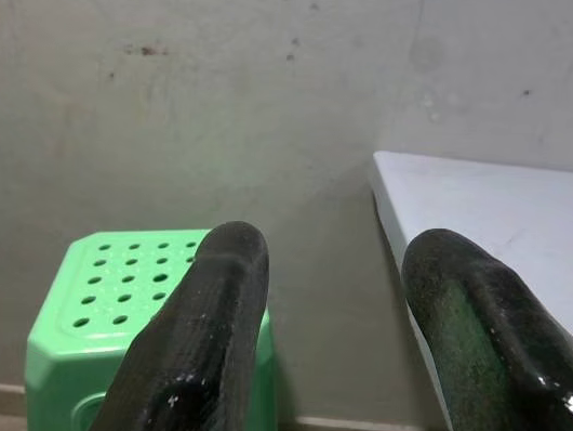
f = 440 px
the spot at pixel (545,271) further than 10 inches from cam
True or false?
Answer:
True.
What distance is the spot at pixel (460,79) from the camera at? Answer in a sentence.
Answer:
Along the camera's viewing axis, the spot at pixel (460,79) is 26.2 inches out.
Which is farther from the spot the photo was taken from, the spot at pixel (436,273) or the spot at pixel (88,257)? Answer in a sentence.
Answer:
Seen from the camera, of the spot at pixel (436,273) and the spot at pixel (88,257) the further one is the spot at pixel (88,257).
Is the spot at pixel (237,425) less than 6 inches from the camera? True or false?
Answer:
True.
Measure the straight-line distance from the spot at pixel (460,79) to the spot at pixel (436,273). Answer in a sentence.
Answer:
The spot at pixel (460,79) and the spot at pixel (436,273) are 26.2 inches apart.
